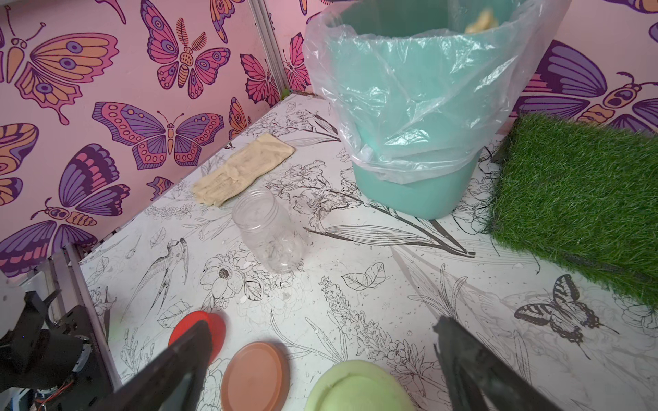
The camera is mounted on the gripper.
which way do i move the gripper sideways to get away from the jar?
[A] left
[B] right
-> B
Please determine whether the smooth brown lid is within 14 cm of the gripper's fingertips in straight-line distance.
[A] No
[B] Yes
-> A
Tell me if the jar is up or down from the smooth brown lid in this photo.
[A] up
[B] down
-> A
